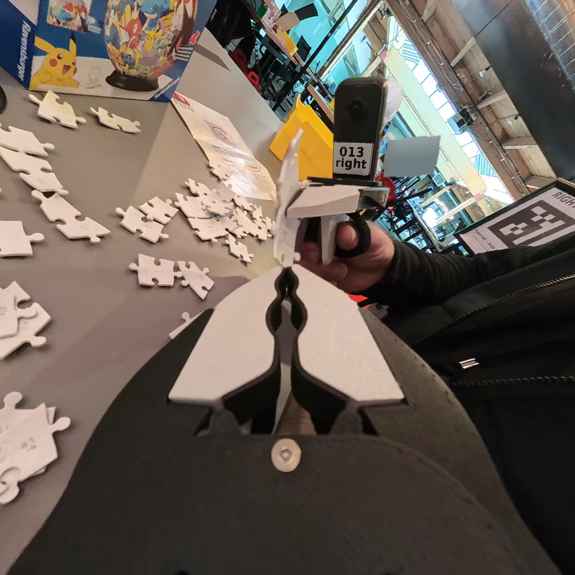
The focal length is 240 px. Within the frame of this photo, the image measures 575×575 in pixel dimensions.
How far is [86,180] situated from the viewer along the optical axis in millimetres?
195

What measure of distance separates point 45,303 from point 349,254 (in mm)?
211

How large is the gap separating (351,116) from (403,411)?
0.822 feet

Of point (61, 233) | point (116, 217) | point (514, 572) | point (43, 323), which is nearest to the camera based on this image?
point (514, 572)

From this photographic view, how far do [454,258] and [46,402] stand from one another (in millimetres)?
475

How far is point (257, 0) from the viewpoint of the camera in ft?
7.93

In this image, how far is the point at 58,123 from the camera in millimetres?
205

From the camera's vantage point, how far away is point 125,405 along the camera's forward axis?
62 mm

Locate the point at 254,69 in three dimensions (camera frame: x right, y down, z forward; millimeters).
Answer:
(-476, -3160, 3504)

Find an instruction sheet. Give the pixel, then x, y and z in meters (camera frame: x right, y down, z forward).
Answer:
(224, 140), at (-0.110, -0.255, 0.418)

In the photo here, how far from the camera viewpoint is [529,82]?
284.9 centimetres

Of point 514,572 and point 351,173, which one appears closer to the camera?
point 514,572

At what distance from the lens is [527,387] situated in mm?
169

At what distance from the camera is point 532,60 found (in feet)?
8.80

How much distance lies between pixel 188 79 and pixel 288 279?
53.2 centimetres

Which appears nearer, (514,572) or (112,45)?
(514,572)

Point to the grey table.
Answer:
[93,280]

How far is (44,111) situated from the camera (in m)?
0.20

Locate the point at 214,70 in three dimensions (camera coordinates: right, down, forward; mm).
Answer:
(-175, -520, 578)

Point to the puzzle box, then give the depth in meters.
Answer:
(102, 46), 0.220 meters
